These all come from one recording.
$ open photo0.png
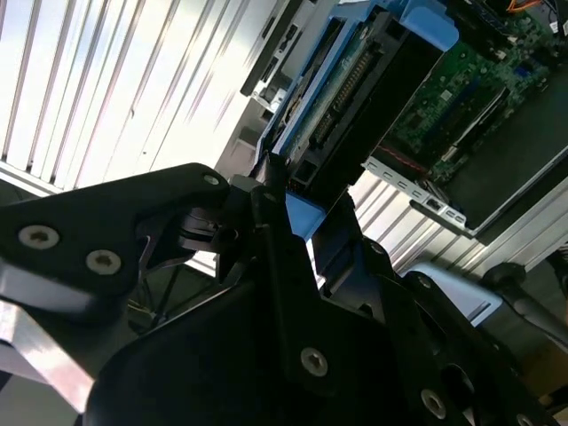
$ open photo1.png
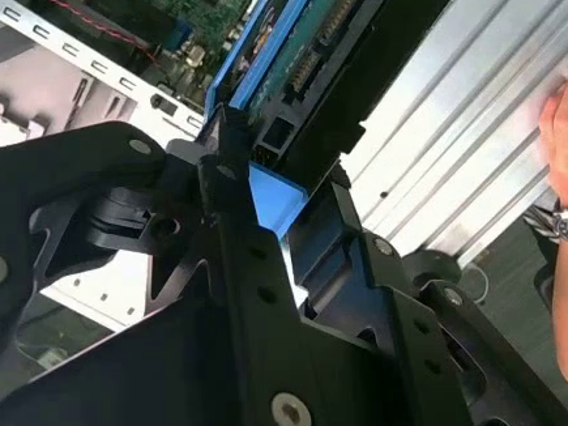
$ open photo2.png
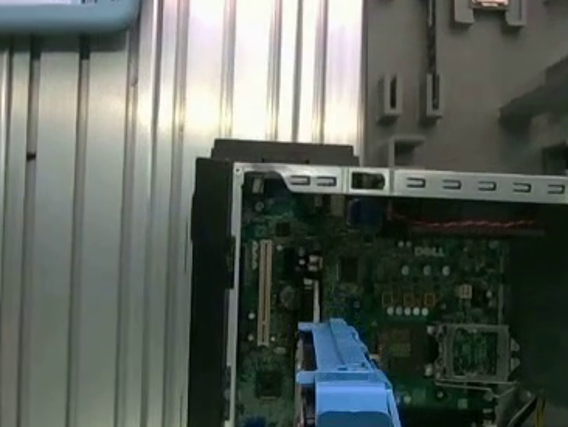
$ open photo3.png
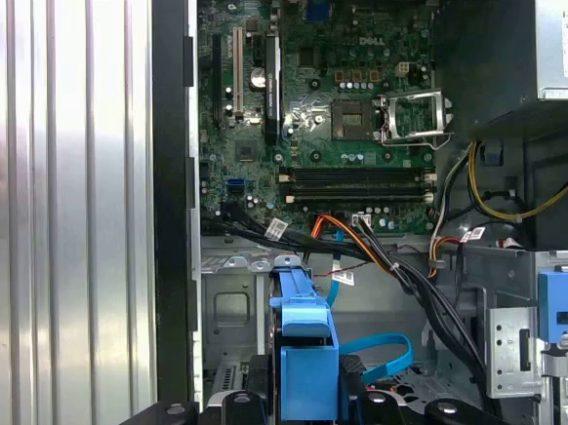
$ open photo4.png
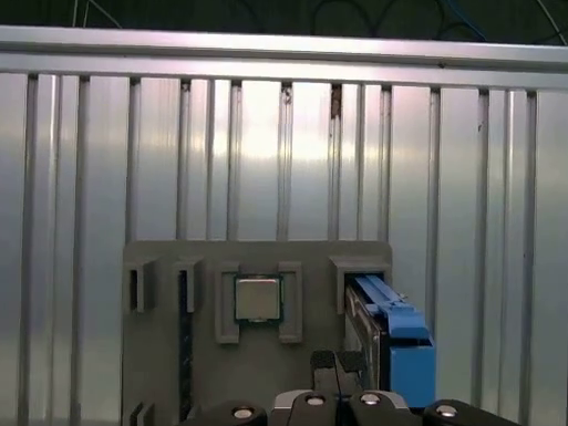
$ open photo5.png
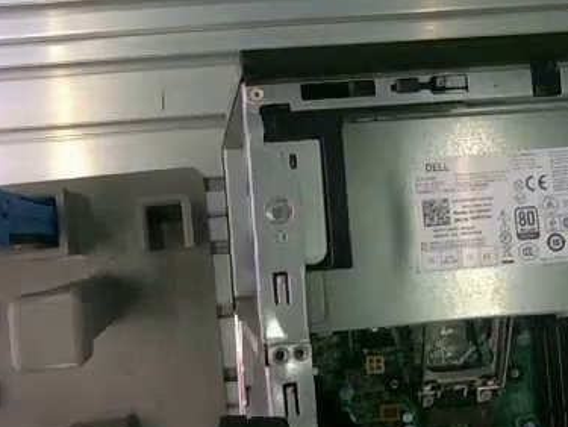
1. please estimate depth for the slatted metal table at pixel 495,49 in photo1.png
0.504m
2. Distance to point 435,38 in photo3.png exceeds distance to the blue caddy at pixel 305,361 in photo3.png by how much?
0.281m
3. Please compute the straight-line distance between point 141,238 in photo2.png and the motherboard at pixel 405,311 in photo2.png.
0.230m
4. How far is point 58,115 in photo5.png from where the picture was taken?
0.365m
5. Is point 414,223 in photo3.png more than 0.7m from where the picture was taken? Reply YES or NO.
NO
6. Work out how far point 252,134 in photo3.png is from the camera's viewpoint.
0.396m
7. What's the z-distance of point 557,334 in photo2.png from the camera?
0.434m
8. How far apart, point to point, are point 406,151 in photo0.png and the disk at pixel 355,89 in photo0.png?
0.371m
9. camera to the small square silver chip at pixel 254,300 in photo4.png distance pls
0.330m
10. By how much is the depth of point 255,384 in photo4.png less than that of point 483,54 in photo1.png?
0.163m
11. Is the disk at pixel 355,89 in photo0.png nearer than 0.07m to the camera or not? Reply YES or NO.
NO
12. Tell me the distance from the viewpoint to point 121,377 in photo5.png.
0.357m
